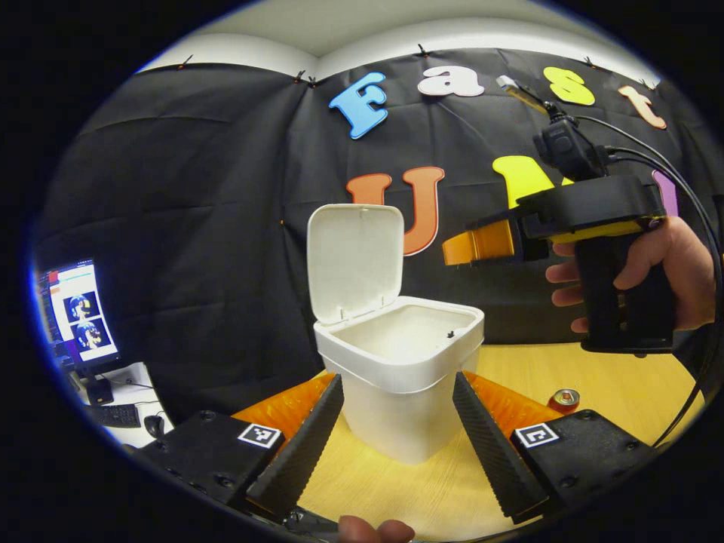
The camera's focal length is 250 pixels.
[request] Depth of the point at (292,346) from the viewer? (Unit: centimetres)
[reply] 84.6 cm
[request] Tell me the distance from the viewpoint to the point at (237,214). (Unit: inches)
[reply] 28.0 in
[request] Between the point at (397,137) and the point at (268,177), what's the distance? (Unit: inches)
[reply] 18.4 in
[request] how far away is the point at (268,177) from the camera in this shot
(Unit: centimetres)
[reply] 76.1 cm
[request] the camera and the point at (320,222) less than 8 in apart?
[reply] no
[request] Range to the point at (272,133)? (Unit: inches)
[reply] 28.8 in
